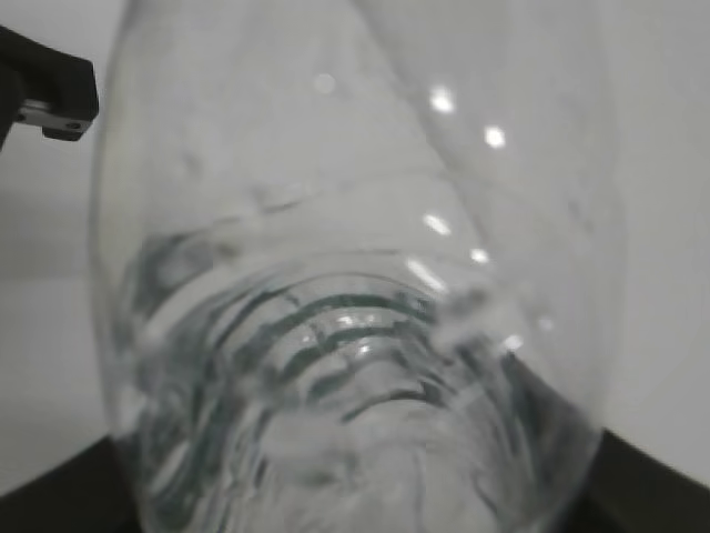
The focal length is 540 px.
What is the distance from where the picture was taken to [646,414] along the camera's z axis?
1.359 ft

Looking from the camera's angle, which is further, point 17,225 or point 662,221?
point 662,221

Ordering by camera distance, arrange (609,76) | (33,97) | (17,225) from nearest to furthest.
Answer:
(33,97), (17,225), (609,76)

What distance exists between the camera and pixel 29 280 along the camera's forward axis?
0.751 ft

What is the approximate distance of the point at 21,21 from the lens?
0.305m

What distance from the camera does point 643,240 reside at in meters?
0.408

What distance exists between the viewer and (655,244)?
407 millimetres

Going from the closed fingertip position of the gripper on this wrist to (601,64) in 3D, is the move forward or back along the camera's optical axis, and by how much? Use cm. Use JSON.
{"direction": "forward", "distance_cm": 27.2}

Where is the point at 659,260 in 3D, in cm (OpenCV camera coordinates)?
(22.4, 1.0, 40.8)

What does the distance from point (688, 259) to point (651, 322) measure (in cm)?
5.3

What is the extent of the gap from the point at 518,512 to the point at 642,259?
0.371 metres

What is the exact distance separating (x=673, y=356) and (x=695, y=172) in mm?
136

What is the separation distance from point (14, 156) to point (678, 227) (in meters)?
0.425

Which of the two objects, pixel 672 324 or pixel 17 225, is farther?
pixel 672 324

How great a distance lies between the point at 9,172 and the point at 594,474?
0.276 m

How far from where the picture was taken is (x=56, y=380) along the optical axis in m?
0.213

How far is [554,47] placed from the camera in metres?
0.389

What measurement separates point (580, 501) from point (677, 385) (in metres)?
0.408

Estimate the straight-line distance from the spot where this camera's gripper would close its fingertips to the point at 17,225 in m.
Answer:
0.196

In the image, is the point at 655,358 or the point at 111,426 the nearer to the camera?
the point at 111,426

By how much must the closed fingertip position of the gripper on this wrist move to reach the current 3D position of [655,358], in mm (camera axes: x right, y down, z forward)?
(224, 58, 291)

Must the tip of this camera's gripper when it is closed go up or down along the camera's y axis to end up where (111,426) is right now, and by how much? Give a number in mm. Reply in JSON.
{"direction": "down", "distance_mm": 45}

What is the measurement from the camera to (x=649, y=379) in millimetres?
412

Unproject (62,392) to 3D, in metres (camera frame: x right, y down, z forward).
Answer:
(-0.114, 0.056, 0.212)

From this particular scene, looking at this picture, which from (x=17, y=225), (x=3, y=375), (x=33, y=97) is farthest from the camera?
(x=17, y=225)

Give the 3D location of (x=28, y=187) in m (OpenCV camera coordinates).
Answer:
(-0.155, -0.028, 0.258)

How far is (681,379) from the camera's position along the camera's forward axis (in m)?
0.407
